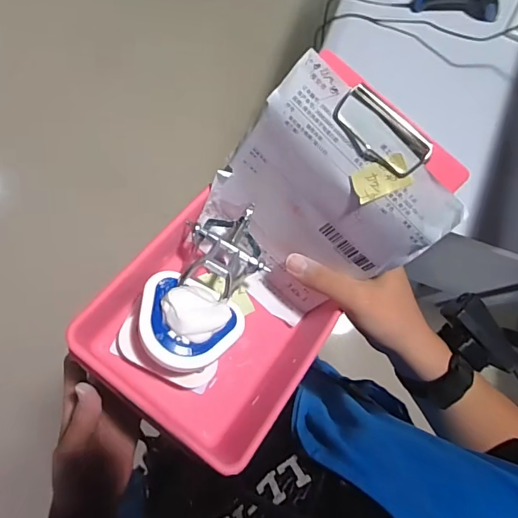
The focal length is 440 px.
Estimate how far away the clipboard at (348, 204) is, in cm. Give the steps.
Edges: (408, 120), (248, 292)
Actual span ≈ 18.2 cm
Span in pixels = √((408 − 248)² + (292 − 120)²) = 235 px
Distance = focal length × actual span ÷ span in pixels = 440 × 18.2 ÷ 235 = 34.1 cm
